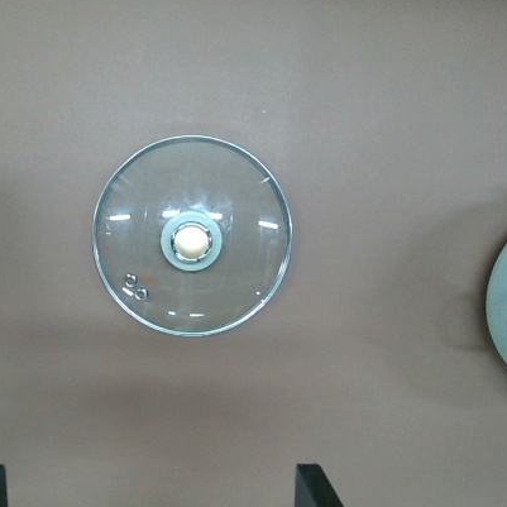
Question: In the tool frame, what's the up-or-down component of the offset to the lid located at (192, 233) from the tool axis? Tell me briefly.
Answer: Jog 9.2 cm up.

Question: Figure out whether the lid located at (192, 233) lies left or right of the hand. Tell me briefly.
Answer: The lid located at (192, 233)? right.

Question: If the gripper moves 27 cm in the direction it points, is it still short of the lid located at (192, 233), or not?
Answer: Yes

